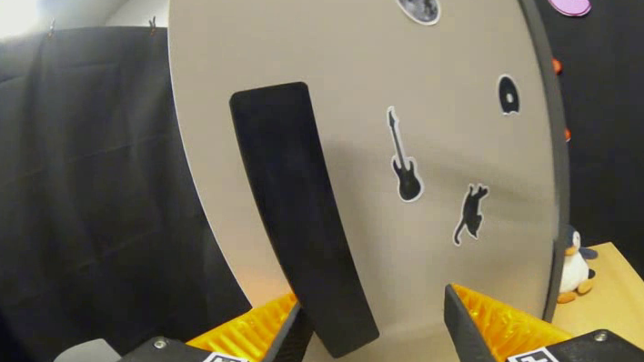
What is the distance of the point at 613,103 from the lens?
527mm

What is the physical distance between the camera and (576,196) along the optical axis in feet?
2.16

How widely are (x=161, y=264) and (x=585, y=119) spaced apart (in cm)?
154.9

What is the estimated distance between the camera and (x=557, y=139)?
0.28m

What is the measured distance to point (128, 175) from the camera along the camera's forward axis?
0.99 meters

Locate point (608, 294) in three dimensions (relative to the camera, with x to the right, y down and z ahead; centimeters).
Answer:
(64.4, 32.9, 39.9)

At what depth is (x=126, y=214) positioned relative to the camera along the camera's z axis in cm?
96.6

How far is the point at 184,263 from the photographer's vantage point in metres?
1.05

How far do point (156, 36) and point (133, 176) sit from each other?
2.429 ft

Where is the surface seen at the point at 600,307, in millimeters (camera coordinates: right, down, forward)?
(590, 347, 379)

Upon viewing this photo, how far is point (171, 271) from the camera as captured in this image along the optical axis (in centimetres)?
101.5

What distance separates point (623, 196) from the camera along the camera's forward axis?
569 millimetres

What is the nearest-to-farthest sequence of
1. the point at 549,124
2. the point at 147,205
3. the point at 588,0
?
1. the point at 549,124
2. the point at 588,0
3. the point at 147,205

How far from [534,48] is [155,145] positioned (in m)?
1.23

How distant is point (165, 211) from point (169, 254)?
0.615ft

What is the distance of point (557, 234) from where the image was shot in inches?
12.19

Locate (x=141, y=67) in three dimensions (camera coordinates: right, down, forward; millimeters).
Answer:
(-827, -541, 1052)

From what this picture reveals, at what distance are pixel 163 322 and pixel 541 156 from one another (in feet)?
4.31

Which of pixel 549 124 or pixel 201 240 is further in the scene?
pixel 201 240

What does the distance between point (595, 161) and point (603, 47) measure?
415 millimetres

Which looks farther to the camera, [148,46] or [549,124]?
[148,46]

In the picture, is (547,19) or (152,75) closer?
(547,19)

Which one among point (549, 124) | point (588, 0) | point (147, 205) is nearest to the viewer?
point (549, 124)
